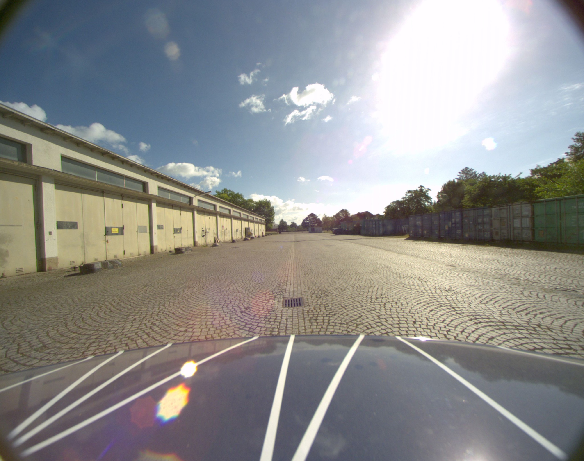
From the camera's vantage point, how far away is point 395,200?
6620cm

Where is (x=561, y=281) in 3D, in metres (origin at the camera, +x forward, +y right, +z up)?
(5.68, 7.42, -1.34)

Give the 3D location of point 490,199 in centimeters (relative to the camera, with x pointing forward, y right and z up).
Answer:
(3311, 3183, 538)

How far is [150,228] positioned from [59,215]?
531cm

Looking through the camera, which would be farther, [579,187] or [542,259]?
[579,187]

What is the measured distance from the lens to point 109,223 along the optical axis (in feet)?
35.5

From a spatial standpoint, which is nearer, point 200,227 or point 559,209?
point 559,209

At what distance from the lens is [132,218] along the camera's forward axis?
12.4 metres

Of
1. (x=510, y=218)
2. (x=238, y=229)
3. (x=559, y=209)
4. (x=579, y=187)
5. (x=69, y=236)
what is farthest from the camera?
(x=238, y=229)

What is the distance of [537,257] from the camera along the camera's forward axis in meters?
8.84

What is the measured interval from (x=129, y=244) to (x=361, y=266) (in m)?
13.0

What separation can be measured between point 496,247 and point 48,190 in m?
22.4

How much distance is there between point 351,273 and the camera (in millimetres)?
7428

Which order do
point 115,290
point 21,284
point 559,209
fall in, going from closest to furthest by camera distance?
point 115,290 < point 21,284 < point 559,209

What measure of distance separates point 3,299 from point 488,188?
161 ft

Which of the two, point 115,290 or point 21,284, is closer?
point 115,290

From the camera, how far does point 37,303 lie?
4876mm

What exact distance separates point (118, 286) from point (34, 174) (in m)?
5.86

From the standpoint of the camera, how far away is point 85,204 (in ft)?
31.5

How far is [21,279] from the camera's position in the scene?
7268mm

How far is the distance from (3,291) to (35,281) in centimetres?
102

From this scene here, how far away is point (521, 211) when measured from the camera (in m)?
12.5

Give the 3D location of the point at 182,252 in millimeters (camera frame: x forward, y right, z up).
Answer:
(13352, -7191, -1274)
